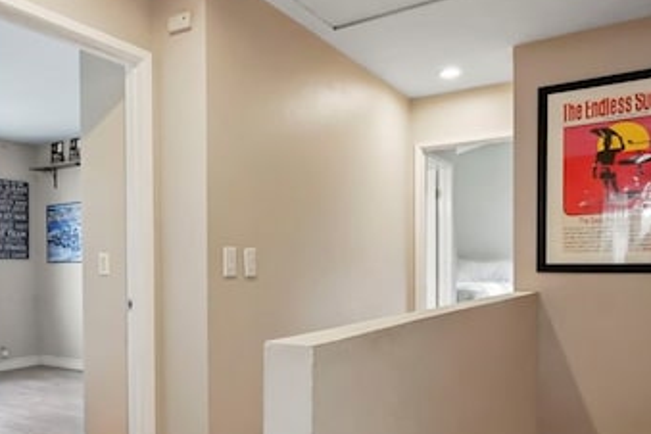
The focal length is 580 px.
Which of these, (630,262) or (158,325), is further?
(630,262)

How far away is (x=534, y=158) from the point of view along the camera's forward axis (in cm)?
361

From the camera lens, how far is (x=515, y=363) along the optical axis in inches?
112

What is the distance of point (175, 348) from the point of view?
2519mm

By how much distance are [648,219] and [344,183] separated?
162 cm

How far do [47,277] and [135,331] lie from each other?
430 cm

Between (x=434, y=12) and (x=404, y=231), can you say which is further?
(x=404, y=231)

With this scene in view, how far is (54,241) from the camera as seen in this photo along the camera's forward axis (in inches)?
239

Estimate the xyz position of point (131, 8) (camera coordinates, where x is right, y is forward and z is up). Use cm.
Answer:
(-88, 259, 92)

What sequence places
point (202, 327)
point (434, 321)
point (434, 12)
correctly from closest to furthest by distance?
point (434, 321)
point (202, 327)
point (434, 12)

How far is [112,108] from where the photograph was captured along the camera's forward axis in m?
2.80

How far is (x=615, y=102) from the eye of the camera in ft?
11.4

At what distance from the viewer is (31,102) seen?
4699 millimetres

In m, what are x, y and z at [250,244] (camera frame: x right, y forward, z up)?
(-0.37, 2.80, -0.14)

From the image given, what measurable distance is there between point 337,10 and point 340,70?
0.66m

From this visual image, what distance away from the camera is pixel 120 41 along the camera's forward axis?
8.17 ft

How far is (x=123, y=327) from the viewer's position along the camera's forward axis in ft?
8.83

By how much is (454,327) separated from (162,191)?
146 centimetres

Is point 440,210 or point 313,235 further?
point 440,210

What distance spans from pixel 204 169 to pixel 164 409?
1.12 meters

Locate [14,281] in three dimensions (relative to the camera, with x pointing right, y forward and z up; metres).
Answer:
(-3.44, 5.87, -0.70)

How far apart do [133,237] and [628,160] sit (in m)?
2.63

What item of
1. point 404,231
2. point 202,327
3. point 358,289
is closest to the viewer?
point 202,327
